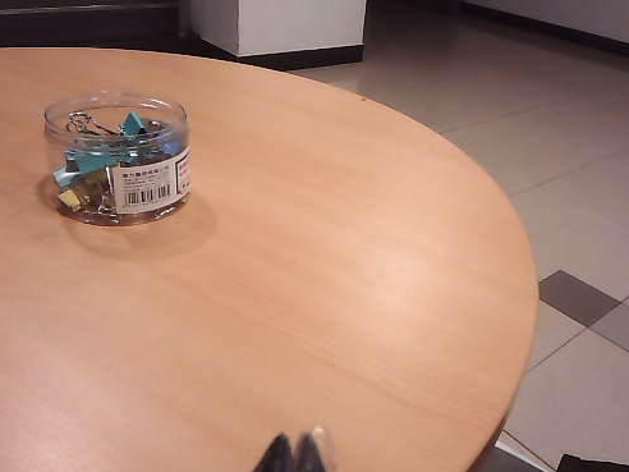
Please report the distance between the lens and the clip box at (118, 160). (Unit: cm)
40.9 centimetres
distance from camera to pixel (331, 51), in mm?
3534 millimetres
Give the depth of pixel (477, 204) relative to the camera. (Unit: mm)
495 millimetres
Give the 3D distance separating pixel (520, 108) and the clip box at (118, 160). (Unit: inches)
118.8 inches
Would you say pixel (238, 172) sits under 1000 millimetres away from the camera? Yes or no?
Yes
